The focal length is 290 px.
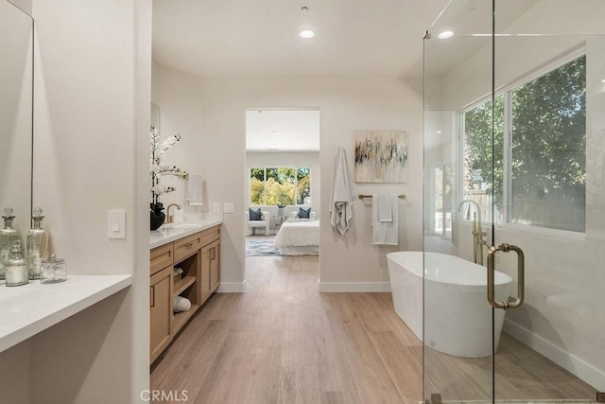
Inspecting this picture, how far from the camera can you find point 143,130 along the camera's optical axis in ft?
4.22

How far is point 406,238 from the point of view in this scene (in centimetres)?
376

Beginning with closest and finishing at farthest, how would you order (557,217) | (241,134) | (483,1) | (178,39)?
(483,1) → (557,217) → (178,39) → (241,134)

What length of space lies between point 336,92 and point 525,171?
2508 mm

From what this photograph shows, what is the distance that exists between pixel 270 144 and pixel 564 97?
740 centimetres

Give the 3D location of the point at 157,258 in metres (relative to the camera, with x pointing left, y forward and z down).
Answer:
(0.99, 1.97, 0.39)

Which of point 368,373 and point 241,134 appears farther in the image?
point 241,134

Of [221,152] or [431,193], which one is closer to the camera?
[431,193]

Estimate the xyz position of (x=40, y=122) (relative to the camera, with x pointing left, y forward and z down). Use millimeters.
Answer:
(1098, 1211, -332)

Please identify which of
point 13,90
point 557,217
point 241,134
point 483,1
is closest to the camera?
point 13,90

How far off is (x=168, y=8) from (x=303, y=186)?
25.9 feet

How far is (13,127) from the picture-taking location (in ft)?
3.79

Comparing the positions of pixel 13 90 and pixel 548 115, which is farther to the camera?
pixel 548 115

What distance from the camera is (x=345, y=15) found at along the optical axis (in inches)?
97.0

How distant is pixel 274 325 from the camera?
267 centimetres

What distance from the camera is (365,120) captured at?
3.72 metres

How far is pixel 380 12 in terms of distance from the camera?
2.43 metres

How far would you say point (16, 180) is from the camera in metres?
1.16

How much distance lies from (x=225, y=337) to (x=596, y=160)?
282cm

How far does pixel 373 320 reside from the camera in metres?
2.83

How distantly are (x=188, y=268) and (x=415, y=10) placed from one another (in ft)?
10.2

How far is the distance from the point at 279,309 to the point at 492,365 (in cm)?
202

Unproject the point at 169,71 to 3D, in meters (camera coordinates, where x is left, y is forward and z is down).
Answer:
(1.59, 3.46, -1.56)
